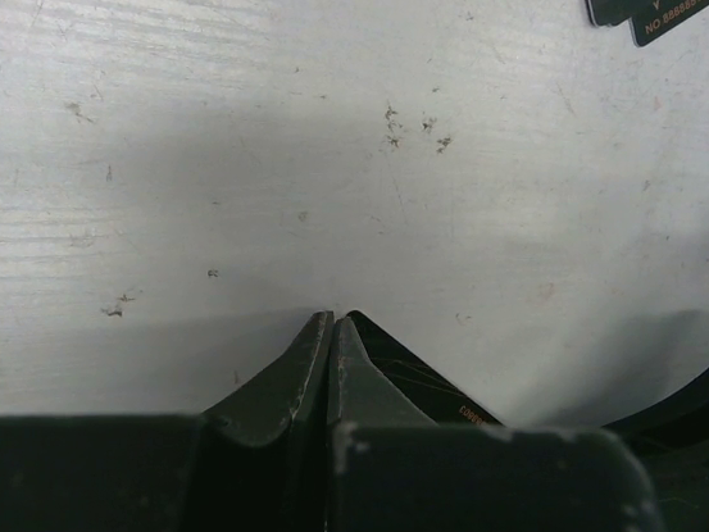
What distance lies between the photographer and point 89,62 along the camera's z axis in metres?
0.113

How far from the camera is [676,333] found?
204 millimetres

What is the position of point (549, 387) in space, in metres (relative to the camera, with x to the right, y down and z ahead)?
(0.074, 0.046, 0.190)

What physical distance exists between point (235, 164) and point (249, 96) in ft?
0.057

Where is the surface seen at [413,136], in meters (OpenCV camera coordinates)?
(0.017, -0.037, 0.144)

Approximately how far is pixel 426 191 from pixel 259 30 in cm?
6.3

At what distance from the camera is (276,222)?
13.8 cm

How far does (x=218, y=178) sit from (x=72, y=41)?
0.143 feet

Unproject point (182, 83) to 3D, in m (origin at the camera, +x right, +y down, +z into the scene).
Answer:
(-0.041, -0.044, 0.121)

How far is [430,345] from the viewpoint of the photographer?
167 millimetres

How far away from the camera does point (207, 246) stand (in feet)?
0.440

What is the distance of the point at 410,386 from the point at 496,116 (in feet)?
0.286

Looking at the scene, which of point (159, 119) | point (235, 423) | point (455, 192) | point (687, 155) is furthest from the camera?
point (687, 155)

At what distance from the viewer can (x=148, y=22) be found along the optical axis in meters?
0.115

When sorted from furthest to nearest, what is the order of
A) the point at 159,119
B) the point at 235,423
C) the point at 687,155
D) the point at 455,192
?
the point at 687,155, the point at 455,192, the point at 159,119, the point at 235,423

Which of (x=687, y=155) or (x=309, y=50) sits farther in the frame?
(x=687, y=155)

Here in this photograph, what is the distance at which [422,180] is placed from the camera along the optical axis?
148 millimetres

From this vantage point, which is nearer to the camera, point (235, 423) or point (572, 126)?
point (235, 423)

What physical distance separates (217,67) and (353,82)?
0.115ft

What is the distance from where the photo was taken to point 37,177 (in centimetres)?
11.7

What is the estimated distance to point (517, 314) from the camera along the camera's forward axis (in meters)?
0.175

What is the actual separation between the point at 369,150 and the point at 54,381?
0.344 feet

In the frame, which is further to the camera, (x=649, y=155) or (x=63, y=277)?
(x=649, y=155)
